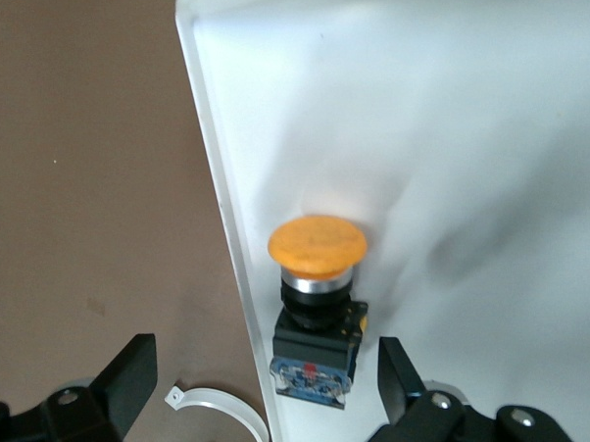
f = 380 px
Q: quick check: the small screw at (520, 417) left or right of the tool tip
[A] left [B] right
A: [B]
Q: Would you say the orange-yellow cap at (318, 246) is less than 2.5 centimeters from the gripper's fingertips?
[A] Yes [B] No
A: [B]
Q: Compute the depth of the small screw at (520, 417) in camera coordinates.
[A] 5.7 centimeters [B] 9.5 centimeters [C] 3.5 centimeters [D] 15.8 centimeters
A: [B]
